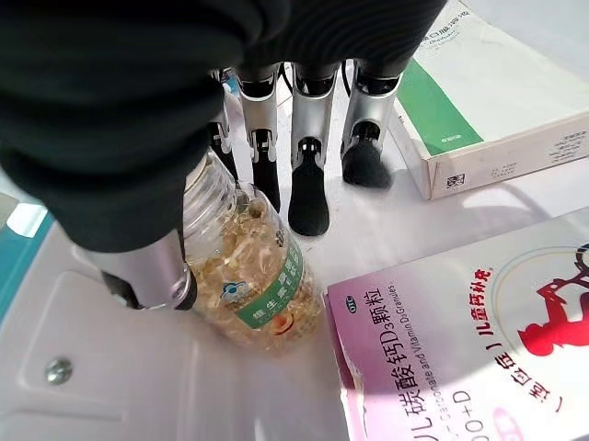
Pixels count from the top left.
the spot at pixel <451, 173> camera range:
15.3 cm.
